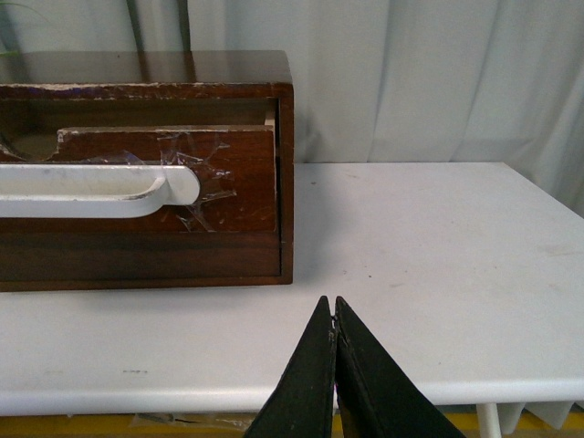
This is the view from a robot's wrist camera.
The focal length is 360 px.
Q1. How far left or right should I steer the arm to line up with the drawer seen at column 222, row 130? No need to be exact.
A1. Left 5 cm.

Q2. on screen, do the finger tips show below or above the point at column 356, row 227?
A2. Below.

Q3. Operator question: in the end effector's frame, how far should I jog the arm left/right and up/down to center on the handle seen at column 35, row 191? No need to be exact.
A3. Left 19 cm and down 4 cm.

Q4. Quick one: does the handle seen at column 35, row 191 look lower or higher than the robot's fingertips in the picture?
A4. Higher.

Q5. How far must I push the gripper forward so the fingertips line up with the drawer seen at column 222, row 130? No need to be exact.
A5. 16 cm.

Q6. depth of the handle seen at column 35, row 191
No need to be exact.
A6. 25 cm.

